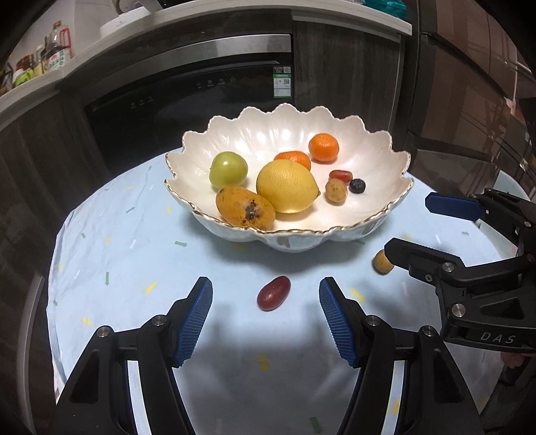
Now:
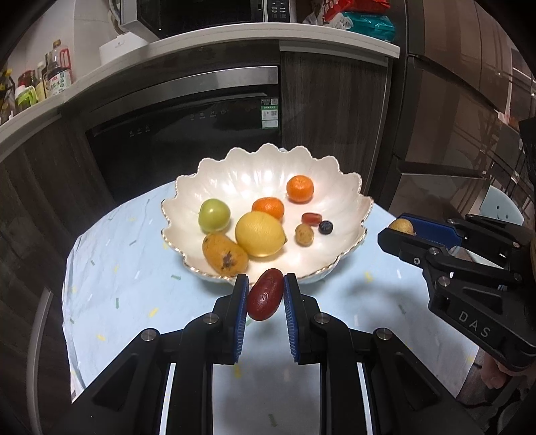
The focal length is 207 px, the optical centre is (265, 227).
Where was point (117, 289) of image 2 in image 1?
[108, 262]
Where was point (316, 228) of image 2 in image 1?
[346, 186]
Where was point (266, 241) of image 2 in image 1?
[298, 191]
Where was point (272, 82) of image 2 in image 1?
[285, 51]
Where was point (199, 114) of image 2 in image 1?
[207, 82]
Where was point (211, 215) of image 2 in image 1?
[225, 168]
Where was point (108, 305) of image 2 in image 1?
[97, 282]
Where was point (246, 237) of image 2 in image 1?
[272, 186]
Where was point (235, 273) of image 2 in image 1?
[261, 229]
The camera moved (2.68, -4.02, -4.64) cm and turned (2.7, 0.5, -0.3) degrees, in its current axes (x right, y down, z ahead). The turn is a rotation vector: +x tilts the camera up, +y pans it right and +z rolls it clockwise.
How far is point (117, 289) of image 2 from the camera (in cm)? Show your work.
In image 1: (108, 262)
Lens distortion: too large to triangulate
Depth by eye: about 23.2 cm
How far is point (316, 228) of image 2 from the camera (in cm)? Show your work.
In image 1: (346, 186)
Lens distortion: too large to triangulate
Depth by eye: about 29.7 cm
